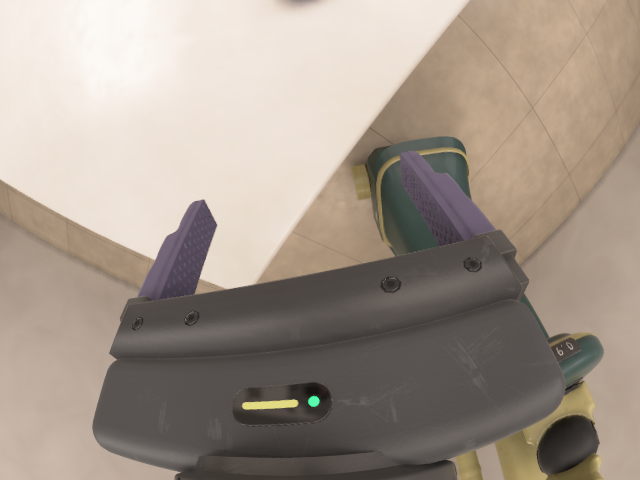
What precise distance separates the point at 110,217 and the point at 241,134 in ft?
0.798

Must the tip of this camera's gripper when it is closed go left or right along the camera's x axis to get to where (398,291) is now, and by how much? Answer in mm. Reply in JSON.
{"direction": "right", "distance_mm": 27}

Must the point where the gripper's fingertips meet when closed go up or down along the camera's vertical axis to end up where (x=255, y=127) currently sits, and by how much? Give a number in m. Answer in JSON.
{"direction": "up", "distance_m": 0.093}

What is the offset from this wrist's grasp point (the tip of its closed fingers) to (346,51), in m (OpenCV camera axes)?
(0.036, -0.158, 0.079)

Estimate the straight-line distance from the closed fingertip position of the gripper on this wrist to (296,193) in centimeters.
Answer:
18.5

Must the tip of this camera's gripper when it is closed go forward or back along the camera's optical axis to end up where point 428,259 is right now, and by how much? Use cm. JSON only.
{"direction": "back", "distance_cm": 8.7}

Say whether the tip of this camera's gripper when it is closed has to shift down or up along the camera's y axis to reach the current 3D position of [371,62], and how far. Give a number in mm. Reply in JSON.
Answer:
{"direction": "up", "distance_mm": 151}

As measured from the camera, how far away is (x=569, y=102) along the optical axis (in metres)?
0.882

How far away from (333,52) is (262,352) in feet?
0.893

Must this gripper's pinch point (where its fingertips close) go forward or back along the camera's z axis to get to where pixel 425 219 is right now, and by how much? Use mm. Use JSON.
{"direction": "back", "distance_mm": 31}

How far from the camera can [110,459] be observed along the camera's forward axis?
74.5 cm

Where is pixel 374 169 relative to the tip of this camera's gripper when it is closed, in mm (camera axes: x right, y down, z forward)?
(200, -218, 783)

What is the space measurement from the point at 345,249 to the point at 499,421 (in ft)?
4.537

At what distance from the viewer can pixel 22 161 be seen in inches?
9.41

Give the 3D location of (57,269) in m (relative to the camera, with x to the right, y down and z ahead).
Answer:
(-1.649, 0.185, 1.179)

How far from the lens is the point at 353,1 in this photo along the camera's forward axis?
0.194 meters

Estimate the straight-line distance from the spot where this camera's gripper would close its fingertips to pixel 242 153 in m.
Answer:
0.177

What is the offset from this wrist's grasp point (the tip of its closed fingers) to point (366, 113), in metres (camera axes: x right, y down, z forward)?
(0.060, -0.108, 0.123)

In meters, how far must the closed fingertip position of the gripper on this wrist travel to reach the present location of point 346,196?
1.080

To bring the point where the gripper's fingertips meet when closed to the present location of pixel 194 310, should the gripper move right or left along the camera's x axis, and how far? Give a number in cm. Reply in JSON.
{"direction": "left", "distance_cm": 2.3}
